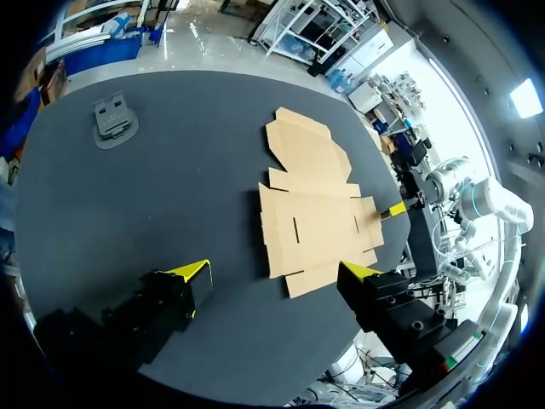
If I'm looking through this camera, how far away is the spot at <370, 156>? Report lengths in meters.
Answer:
0.617 m
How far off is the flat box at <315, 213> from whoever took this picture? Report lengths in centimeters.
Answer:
33.3 cm
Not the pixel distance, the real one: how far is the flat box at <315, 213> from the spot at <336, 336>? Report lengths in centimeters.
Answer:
25.2 cm
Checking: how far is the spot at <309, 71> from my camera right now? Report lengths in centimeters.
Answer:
268.1 cm
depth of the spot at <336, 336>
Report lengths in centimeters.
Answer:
25.7 cm
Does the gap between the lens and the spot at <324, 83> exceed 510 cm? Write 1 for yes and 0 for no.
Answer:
0
